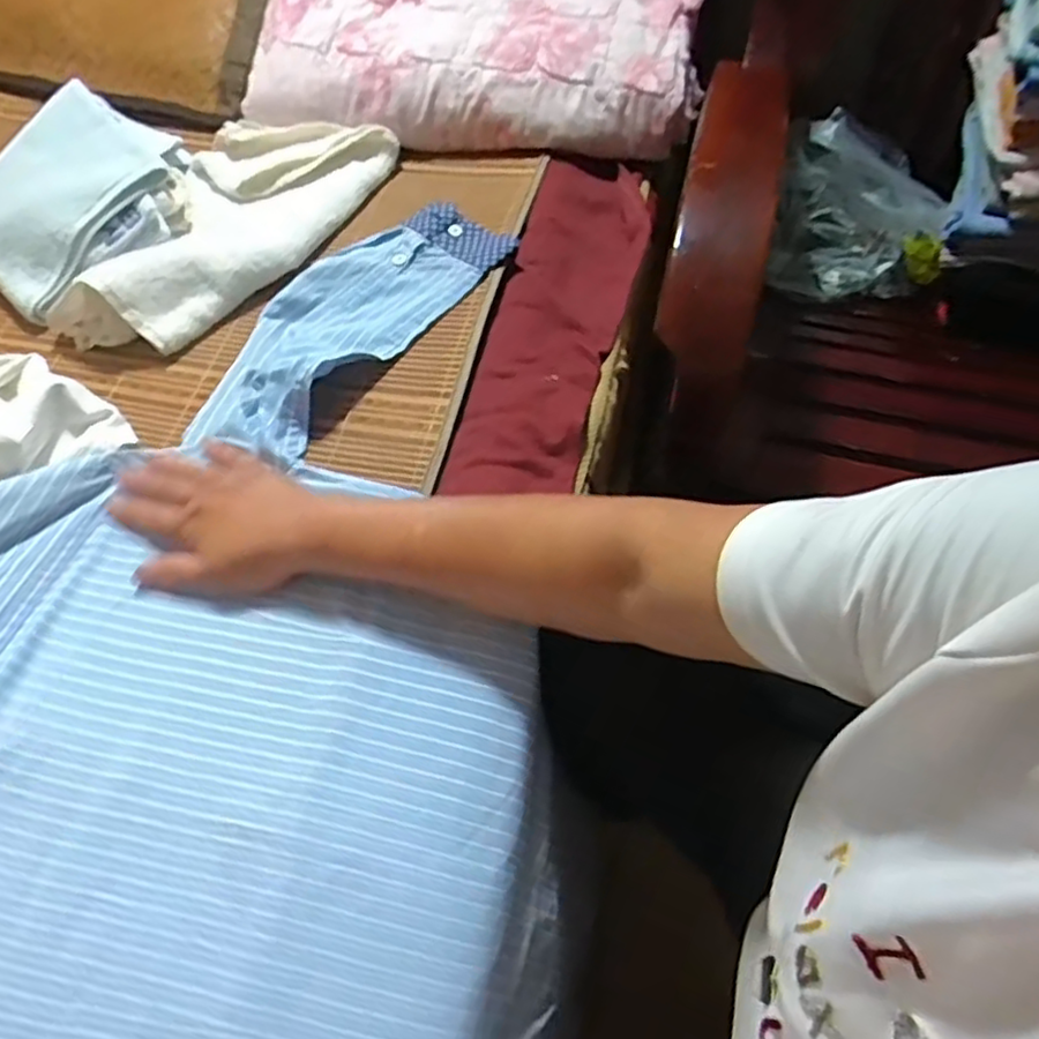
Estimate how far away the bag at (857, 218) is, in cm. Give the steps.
Opposite edges: (840, 109), (840, 301)
Real size ≈ 21.3 cm
Size in the image = 301 - 109 = 192 px
Focal length ≈ 770 px
Depth = focal length × real size / size in the image = 770 × 21.3 / 192 = 85.4 cm
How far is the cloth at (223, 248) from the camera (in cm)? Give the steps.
Opposite edges: (49, 330), (396, 139)
Real size ≈ 36.6 cm
Size in the image = √((396 - 49)² + (330 - 139)²) = 396 px
Depth = focal length × real size / size in the image = 770 × 36.6 / 396 = 71.2 cm
